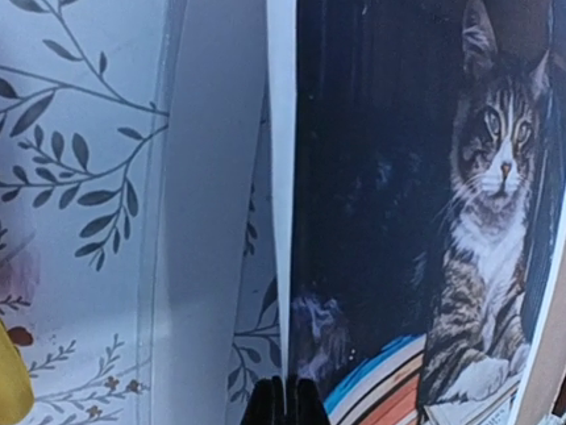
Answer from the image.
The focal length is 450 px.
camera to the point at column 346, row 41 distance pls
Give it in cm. 12.6 cm
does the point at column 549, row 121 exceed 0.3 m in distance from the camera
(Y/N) N
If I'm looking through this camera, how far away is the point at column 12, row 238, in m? 0.086 m
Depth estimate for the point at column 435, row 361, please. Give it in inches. 7.8 in
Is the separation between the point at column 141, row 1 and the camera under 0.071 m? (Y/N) N
